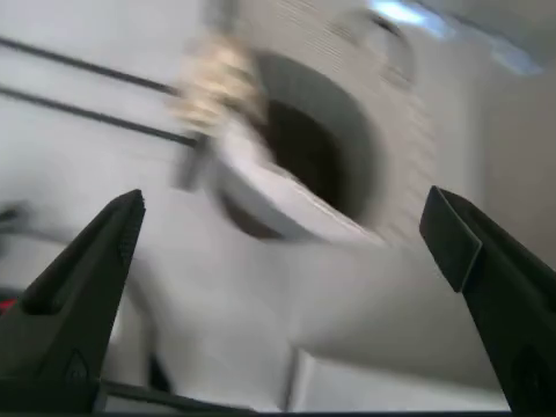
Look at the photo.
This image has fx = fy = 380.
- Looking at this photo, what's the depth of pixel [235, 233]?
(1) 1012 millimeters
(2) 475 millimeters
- (1)
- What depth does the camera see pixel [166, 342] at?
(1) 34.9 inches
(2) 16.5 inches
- (1)
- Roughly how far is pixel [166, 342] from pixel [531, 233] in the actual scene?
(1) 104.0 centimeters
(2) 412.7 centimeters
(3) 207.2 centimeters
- (1)
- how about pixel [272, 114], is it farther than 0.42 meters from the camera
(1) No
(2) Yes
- (2)
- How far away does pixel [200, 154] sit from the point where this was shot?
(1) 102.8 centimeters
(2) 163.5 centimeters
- (1)
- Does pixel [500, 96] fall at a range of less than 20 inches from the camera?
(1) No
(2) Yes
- (1)
